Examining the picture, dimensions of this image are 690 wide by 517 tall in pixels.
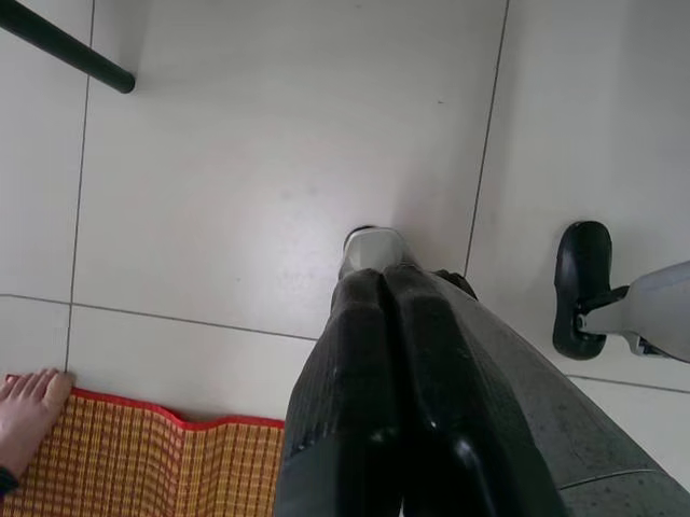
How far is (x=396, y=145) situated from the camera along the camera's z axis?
612mm

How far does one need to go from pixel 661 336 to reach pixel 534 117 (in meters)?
0.333

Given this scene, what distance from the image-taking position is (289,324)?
65.8 cm

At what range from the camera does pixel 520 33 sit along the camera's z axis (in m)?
0.580

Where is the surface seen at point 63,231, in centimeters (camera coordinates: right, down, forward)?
(-42.9, -3.8, 65.5)

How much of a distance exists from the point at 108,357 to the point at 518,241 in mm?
631

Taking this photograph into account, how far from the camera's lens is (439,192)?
0.620 meters

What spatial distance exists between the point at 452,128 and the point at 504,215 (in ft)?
0.468

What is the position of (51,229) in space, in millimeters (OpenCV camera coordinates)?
(-446, -40, 654)

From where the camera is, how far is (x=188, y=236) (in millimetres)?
650

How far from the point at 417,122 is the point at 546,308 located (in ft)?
1.067

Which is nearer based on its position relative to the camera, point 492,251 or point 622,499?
point 622,499

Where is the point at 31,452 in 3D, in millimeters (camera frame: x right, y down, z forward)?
(-439, 272, 605)

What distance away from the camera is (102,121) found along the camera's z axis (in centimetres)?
64.2

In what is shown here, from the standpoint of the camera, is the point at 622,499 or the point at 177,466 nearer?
the point at 622,499

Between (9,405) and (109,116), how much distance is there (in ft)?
1.444

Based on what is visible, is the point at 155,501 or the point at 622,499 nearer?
the point at 622,499

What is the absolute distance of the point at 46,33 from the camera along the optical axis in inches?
18.24

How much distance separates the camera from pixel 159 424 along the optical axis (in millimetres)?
639

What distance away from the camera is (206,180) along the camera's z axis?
63.8cm

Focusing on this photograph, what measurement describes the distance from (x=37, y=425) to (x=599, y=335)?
801mm
